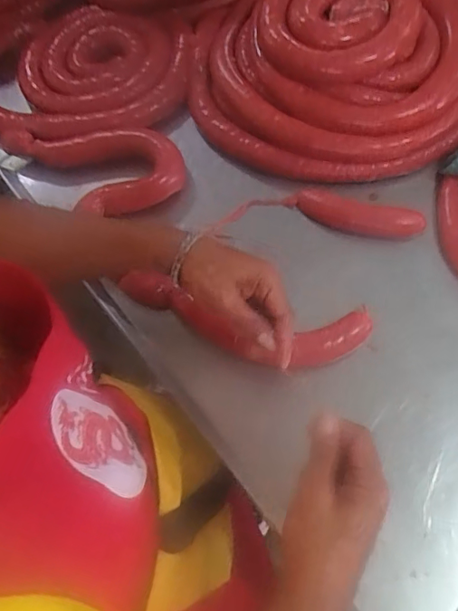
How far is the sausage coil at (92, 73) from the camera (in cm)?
74.2
